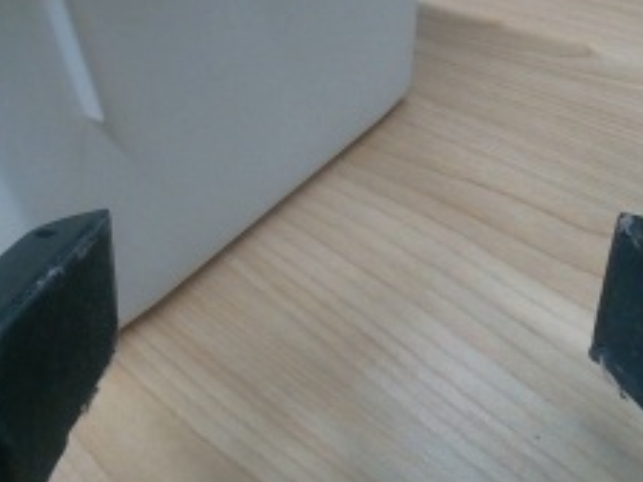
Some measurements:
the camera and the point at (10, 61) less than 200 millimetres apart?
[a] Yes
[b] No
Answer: a
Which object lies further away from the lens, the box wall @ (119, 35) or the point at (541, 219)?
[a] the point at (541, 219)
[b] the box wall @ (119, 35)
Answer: a
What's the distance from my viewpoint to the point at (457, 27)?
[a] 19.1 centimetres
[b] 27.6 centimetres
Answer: b
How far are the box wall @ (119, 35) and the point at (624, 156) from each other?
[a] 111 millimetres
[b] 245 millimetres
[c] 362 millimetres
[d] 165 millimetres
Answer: d
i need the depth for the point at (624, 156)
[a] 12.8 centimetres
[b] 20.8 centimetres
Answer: b
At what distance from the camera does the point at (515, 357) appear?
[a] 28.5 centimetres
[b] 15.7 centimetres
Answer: b
